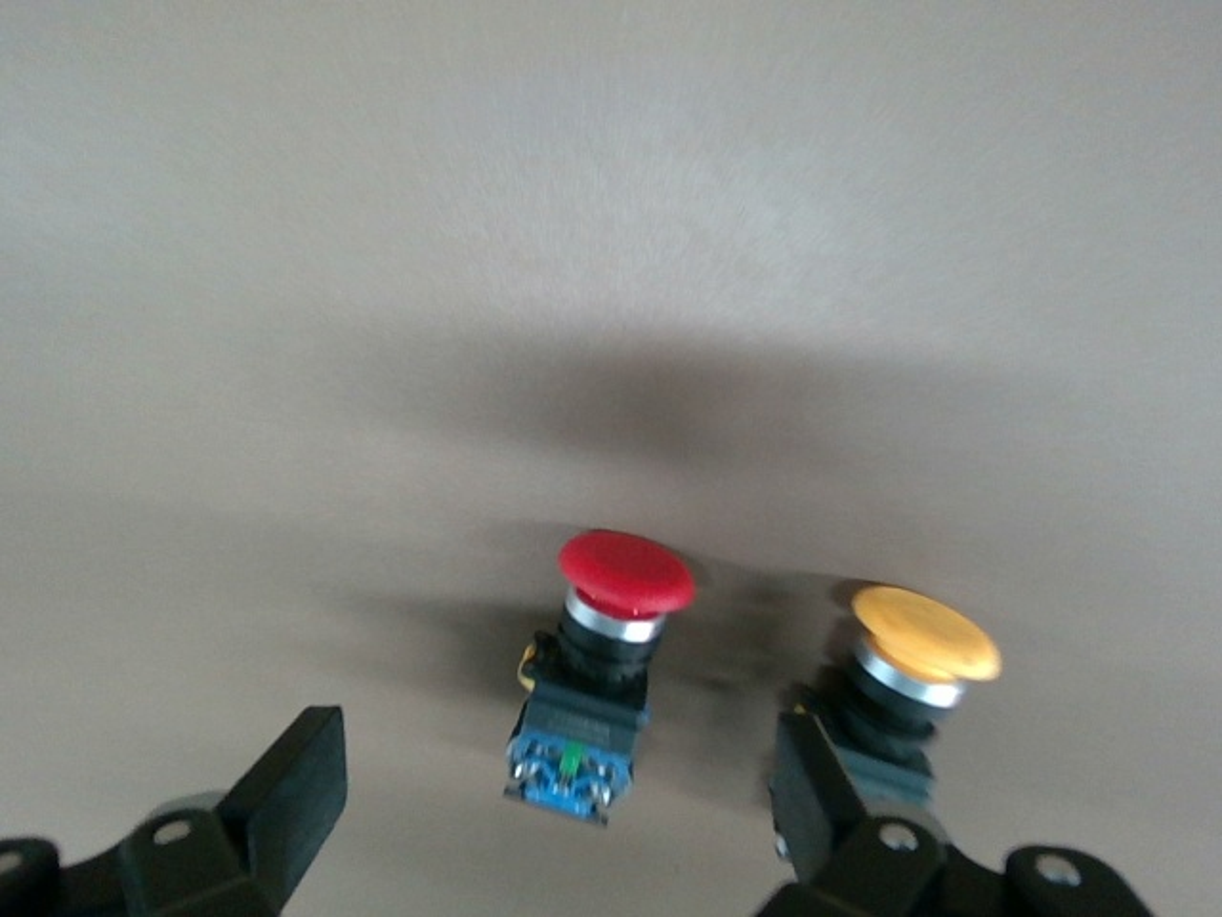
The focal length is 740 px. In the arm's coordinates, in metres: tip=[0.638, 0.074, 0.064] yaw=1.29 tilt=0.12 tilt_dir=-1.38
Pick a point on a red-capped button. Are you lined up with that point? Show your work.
Red-capped button: pixel (621, 574)
Where the gripper would land: (591, 649)
Gap right in the picture: about 0.008 m
Gap up in the picture: about 0.021 m
Picture right, in the arm's axes = (cos(yaw), sin(yaw)) = (cos(1.29), sin(1.29)) = (0.277, 0.961)
Picture up, in the arm's axes = (-sin(yaw), cos(yaw)) = (-0.961, 0.277)
Move = gap right * picture right + gap up * picture up = 0.008 * (0.277, 0.961) + 0.021 * (-0.961, 0.277) = (-0.018, 0.014) m
Goal = tip + move = (0.638, 0.074) + (-0.018, 0.014) = (0.620, 0.088) m
Length of the move = sqrt((-0.018)^2 + 0.014^2) = 0.023 m
Lined up (within 0.02 m)? 0.023 >= 0.02, so no
